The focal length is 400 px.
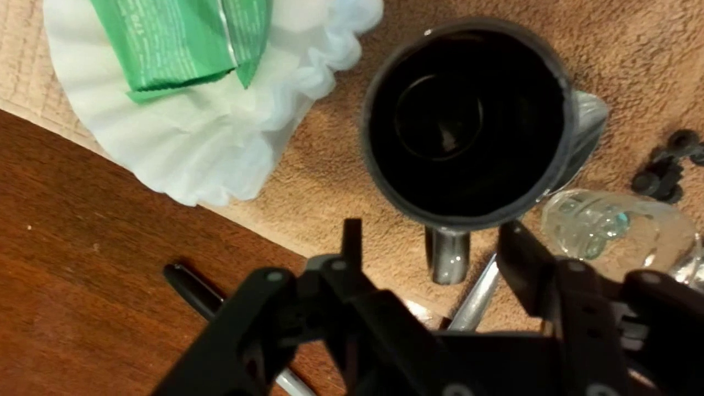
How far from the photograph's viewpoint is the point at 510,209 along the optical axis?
0.485 ft

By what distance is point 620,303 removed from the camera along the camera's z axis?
4.47 inches

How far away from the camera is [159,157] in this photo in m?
0.200

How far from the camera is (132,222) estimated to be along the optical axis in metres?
0.250

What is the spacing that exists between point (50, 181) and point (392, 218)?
20.9cm

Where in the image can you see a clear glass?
(622, 237)

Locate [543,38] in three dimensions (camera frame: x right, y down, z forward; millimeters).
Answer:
(97, -83, 207)

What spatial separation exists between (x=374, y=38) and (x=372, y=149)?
9.0 centimetres

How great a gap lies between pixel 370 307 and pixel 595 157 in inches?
7.19

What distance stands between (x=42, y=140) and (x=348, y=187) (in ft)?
0.606

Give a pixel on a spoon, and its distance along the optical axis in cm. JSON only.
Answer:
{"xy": [476, 297], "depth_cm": 23.7}

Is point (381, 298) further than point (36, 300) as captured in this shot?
No

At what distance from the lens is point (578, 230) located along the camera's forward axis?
0.640ft

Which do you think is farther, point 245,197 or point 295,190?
point 295,190

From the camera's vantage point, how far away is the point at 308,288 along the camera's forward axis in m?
0.119

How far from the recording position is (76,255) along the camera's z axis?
25.8 centimetres

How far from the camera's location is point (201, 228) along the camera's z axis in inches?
9.80

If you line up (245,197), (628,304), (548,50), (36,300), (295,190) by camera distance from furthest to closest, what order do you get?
1. (36,300)
2. (295,190)
3. (245,197)
4. (548,50)
5. (628,304)

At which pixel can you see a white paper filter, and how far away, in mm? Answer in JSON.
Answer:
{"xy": [220, 143], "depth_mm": 212}

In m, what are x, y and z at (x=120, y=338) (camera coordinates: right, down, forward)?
(-0.158, 0.093, 0.272)
